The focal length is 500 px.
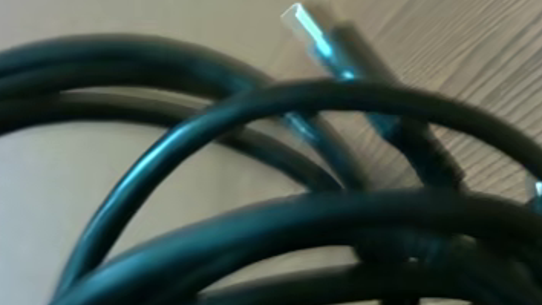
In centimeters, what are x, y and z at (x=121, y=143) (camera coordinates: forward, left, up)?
(100.2, 27.8, 1.8)

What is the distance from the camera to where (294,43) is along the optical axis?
71.4cm

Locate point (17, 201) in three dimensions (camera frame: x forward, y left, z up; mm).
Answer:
(912, 419, -82)

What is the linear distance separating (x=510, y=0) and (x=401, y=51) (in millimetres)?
129

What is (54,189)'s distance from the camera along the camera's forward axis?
0.936m

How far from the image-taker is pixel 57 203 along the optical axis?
931mm

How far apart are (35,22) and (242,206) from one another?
412 mm

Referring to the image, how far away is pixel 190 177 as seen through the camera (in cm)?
99.4

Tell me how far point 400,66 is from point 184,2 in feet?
1.284

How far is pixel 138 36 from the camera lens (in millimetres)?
793

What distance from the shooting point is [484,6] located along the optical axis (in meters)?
0.320

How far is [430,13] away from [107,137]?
2.479ft

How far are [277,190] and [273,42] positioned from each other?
239 millimetres

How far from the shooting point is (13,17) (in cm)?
78.0

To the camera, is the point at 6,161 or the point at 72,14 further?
the point at 6,161

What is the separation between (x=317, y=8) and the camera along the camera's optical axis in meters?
0.644

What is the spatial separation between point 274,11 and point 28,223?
552 millimetres

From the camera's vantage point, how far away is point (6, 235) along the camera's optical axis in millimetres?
889

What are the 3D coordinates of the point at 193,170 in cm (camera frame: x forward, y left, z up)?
(100.1, 14.4, -3.5)
